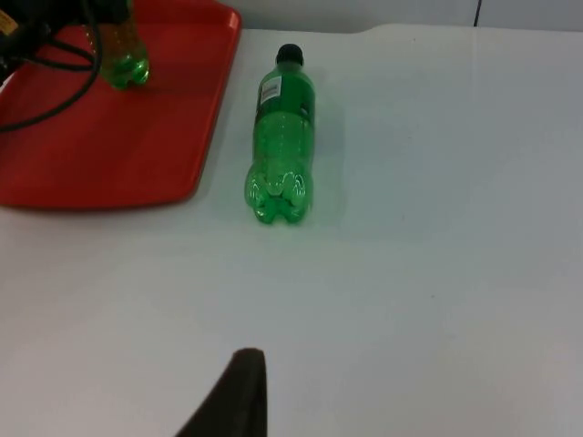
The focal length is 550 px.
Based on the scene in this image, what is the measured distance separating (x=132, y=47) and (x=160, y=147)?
131mm

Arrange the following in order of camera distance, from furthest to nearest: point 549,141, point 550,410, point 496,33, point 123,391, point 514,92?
point 496,33 > point 514,92 > point 549,141 > point 123,391 > point 550,410

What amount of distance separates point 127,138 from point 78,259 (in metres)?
0.16

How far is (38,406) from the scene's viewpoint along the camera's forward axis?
1.349 ft

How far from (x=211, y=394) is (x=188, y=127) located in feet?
1.77

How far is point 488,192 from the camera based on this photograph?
1.710ft

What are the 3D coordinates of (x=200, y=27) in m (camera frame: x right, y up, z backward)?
(-0.118, 0.272, -0.734)

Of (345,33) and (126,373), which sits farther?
(345,33)

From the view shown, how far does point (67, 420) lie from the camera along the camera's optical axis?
1.323 feet

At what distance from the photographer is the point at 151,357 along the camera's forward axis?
43.1 centimetres

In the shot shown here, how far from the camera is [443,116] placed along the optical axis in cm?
59.6

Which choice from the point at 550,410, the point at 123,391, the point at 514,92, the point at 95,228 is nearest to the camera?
the point at 550,410

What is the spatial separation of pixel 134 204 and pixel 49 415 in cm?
19.8

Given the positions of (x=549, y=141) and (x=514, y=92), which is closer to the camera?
(x=549, y=141)

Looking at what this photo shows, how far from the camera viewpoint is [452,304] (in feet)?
1.46

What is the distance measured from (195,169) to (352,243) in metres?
0.17

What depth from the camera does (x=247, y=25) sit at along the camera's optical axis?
2.490 ft

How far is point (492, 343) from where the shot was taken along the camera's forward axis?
42.2 cm

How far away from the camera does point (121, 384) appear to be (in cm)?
41.8

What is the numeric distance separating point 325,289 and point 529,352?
0.16 m

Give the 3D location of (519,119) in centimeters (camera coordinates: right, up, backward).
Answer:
(23.9, 12.0, -58.5)

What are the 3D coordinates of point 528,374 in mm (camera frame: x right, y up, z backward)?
(172, -101, -405)

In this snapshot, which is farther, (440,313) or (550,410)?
(440,313)
